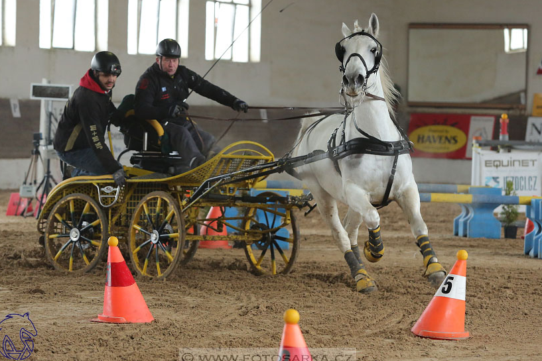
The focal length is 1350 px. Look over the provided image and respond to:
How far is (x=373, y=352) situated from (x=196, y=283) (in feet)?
13.3

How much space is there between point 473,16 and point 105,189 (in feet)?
80.8

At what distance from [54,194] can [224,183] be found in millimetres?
1835

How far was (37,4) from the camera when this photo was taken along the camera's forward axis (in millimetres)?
28125

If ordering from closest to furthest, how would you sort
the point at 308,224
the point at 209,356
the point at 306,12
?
the point at 209,356 → the point at 308,224 → the point at 306,12

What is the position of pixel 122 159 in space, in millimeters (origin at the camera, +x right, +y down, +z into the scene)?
(-3185, -441, 29008)

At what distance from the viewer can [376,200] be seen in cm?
970

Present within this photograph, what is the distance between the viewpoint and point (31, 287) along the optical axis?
1040 cm

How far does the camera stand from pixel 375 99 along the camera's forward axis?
9501 millimetres

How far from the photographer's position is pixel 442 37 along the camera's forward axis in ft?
114

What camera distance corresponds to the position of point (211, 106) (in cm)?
3171

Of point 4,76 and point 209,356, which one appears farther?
point 4,76

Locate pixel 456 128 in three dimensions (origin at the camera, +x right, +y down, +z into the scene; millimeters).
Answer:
(4712, -1334, 34477)

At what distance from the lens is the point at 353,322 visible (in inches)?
324

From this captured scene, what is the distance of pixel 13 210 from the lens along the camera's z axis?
22585mm

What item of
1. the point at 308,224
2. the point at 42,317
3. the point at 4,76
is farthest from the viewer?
the point at 4,76

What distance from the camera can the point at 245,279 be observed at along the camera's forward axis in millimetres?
11540

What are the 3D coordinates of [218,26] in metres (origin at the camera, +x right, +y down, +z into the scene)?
(-1.24, -3.65, 32.12)

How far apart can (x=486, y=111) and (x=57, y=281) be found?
2494 cm

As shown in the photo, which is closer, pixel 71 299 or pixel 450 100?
pixel 71 299

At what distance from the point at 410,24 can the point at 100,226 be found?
2429cm

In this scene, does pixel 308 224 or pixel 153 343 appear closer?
pixel 153 343

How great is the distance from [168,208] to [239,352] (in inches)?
193
